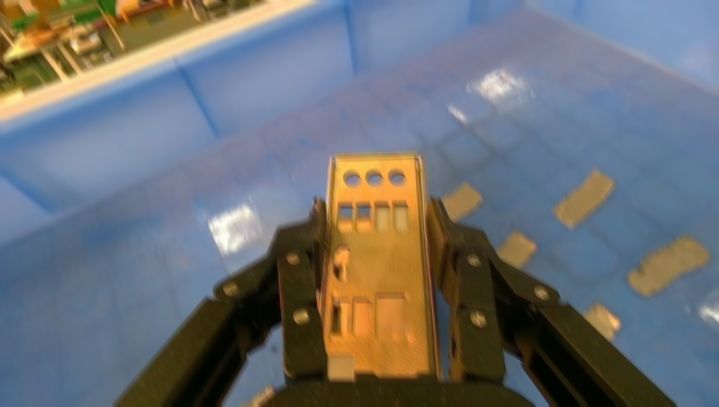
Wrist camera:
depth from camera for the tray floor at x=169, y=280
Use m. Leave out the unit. 0.227
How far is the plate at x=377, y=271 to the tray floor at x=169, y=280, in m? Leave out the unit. 0.146
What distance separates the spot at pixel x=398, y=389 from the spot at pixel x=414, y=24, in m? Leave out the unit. 0.310
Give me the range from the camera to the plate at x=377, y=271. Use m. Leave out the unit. 0.154
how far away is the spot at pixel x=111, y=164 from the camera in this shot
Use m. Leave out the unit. 0.262
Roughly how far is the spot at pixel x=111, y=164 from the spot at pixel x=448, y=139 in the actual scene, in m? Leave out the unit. 0.244
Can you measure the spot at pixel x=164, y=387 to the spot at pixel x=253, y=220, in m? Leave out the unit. 0.179
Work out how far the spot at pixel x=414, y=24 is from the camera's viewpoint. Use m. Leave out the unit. 0.311
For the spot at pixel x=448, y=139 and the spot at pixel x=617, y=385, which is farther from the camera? spot at pixel x=448, y=139
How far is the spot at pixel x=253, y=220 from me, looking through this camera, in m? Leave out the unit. 0.248
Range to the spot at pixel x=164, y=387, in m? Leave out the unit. 0.074
